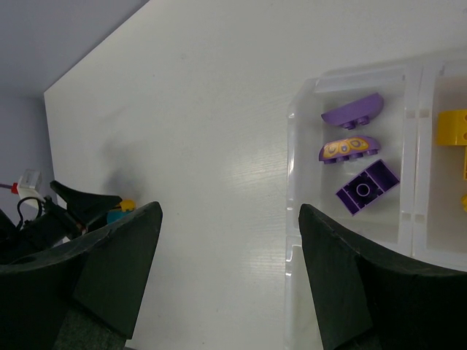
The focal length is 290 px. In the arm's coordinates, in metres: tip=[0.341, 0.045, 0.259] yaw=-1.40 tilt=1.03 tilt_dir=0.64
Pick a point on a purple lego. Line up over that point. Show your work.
Purple lego: at (360, 111)
Spot straight below the gripper: (345, 190)
Offset right in the image ≈ 0.013 m
Offset up in the image ≈ 0.084 m
Image right, in the arm's axes = (cos(yaw), sin(yaw)) = (cos(-1.40), sin(-1.40)) = (0.170, -0.985)
Image up, in the arm's axes = (-sin(yaw), cos(yaw)) = (0.985, 0.170)
Move = offset right × image right + offset up × image up = 0.013 × (0.170, -0.985) + 0.084 × (0.985, 0.170) = (0.085, 0.001) m
Target = tip + move = (0.341, 0.045) + (0.085, 0.001) = (0.426, 0.046) m
Length of the move = √(0.085² + 0.001²) = 0.085 m
Lined up before the move (within 0.02 m)? 0.085 ≥ 0.02, so no
